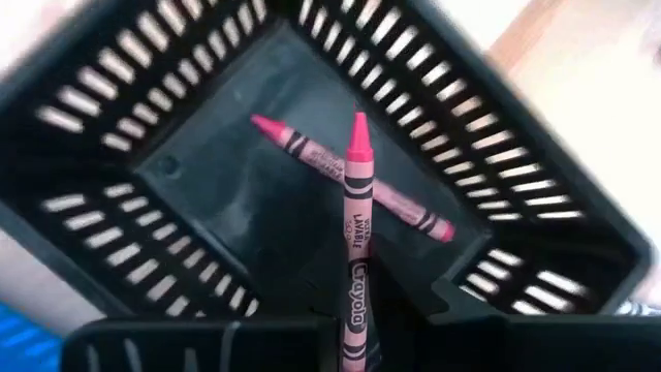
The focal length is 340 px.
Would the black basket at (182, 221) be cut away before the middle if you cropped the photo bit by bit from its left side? yes
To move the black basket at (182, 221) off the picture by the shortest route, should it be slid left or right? left
